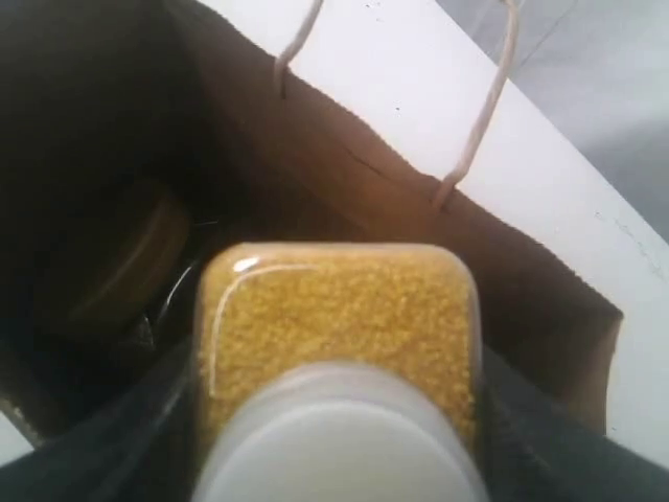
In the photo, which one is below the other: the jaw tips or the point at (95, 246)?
the jaw tips
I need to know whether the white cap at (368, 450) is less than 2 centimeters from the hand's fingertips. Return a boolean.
false
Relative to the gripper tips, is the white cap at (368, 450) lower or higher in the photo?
lower
